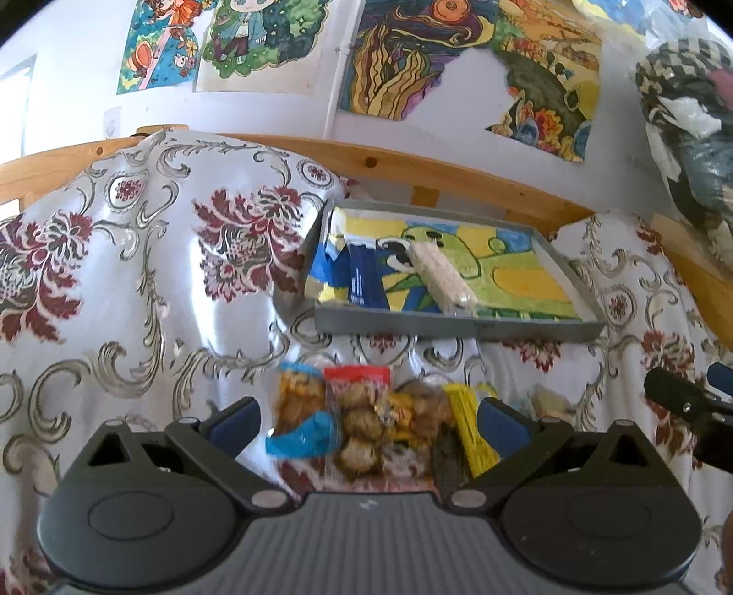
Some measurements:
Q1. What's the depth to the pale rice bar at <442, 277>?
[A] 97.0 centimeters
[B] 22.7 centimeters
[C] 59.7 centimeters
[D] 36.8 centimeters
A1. D

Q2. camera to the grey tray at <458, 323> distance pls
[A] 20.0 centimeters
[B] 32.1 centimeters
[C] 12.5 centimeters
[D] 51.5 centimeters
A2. B

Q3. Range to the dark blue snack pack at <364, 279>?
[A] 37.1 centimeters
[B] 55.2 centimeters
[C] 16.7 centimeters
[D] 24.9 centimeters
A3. A

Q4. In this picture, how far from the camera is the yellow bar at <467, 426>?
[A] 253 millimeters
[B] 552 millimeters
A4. A

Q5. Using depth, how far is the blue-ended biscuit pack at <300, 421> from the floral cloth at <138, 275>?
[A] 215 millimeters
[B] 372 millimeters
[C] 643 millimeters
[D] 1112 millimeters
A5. A

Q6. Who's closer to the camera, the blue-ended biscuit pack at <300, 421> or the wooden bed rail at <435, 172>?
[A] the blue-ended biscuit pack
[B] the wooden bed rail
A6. A

